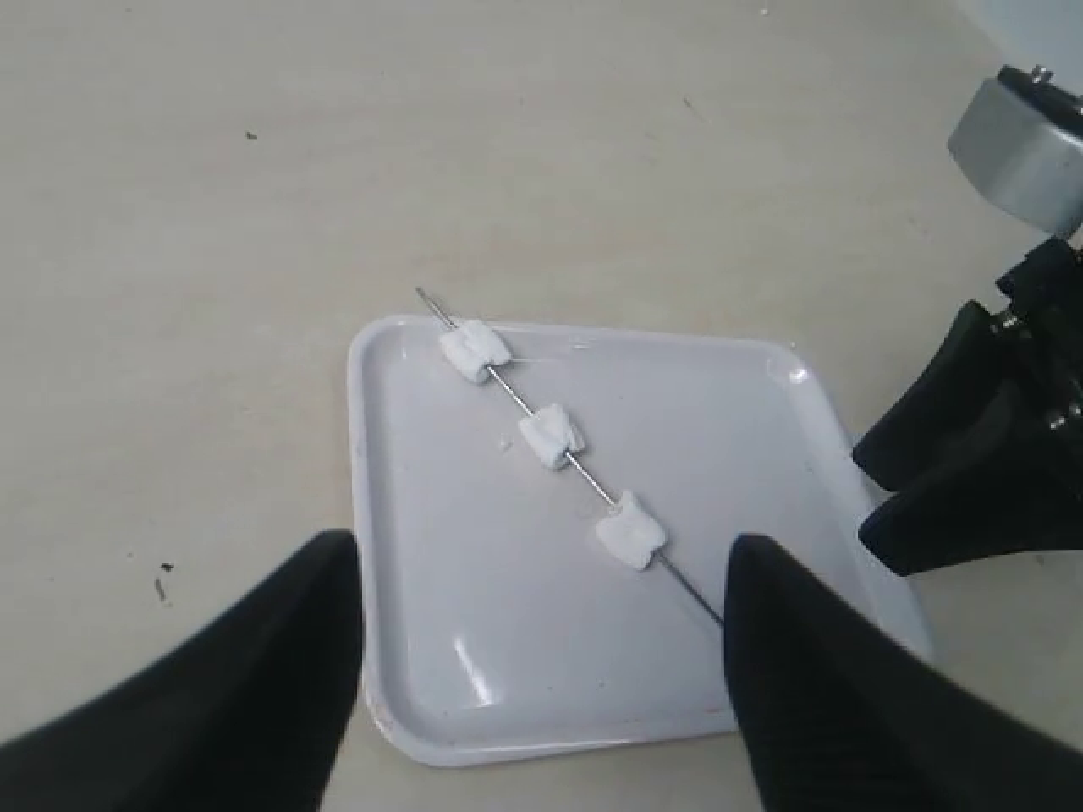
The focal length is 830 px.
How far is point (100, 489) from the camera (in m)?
0.315
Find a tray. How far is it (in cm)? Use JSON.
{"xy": [510, 679], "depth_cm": 31.9}
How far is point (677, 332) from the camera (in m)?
0.460
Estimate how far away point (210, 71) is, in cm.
46.2
